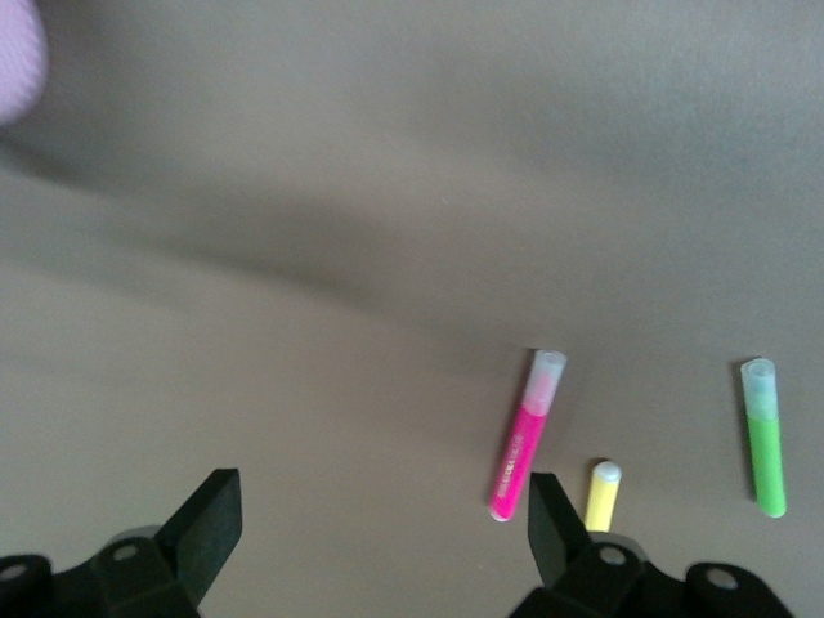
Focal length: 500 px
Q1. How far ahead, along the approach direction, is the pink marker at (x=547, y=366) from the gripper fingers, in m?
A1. 0.106 meters

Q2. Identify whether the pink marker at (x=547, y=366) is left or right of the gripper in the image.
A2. right

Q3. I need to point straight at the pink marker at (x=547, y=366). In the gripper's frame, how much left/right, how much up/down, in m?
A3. right by 0.081 meters, up by 0.025 meters

